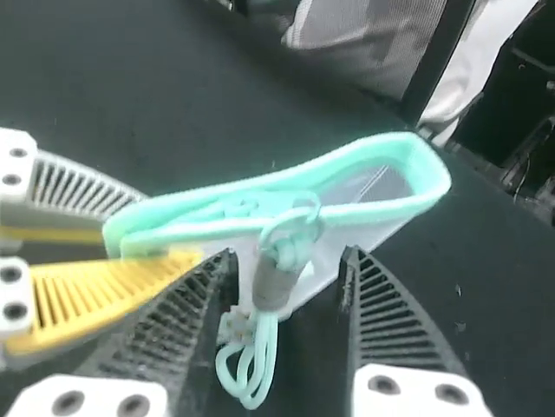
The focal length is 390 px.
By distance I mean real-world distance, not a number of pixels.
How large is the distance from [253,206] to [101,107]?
36.6cm

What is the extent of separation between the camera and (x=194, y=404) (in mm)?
89

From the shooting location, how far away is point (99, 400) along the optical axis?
0.073 meters

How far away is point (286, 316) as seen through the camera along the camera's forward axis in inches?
12.73

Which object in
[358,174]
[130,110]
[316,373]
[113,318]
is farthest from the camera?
[130,110]

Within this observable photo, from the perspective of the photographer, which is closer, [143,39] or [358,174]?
[358,174]

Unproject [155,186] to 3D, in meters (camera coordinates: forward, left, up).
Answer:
(0.387, 0.114, 0.016)

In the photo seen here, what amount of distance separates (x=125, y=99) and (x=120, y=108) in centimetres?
1.6

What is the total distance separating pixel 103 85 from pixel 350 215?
0.412 meters

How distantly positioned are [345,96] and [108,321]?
1.499ft

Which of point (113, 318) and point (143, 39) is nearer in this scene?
point (113, 318)

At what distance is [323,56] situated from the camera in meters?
0.670

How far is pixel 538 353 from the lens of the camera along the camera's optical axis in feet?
1.115

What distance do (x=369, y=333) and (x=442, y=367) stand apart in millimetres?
16

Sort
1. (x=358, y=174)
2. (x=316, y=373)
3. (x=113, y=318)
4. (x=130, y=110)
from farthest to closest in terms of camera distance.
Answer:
(x=130, y=110)
(x=316, y=373)
(x=358, y=174)
(x=113, y=318)

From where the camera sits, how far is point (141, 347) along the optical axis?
0.090 meters

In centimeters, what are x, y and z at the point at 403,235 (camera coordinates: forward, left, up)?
(39.5, -13.2, -3.3)

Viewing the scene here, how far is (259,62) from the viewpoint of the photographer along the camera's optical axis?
539mm

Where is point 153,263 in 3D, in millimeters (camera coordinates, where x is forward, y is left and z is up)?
(145, 43, -22)

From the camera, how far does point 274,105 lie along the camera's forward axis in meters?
0.490

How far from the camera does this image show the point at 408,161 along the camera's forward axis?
183 mm

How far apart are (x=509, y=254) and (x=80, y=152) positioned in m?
0.445

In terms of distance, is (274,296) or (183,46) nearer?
(274,296)
